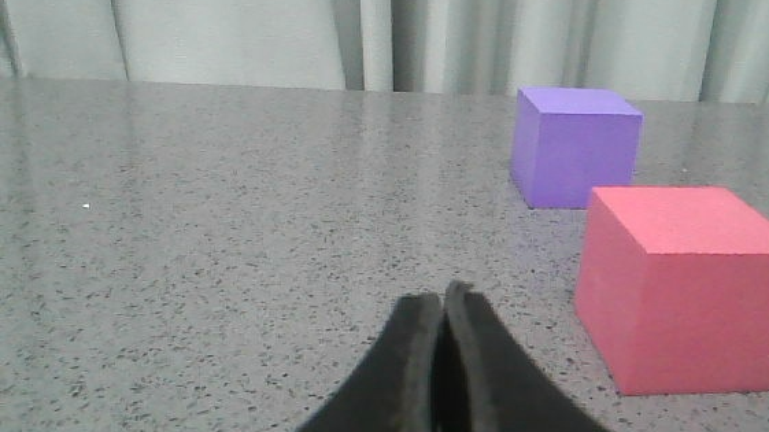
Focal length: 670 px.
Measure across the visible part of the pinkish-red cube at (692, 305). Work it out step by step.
Actual size ≈ 8.1 cm
Opposite edges: (692, 188), (692, 391)
Size in pixels = 391 − 188 = 203 px
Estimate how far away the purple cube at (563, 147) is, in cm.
42.3
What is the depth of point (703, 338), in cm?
24.2
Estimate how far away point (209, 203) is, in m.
0.385
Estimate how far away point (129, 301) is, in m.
0.289
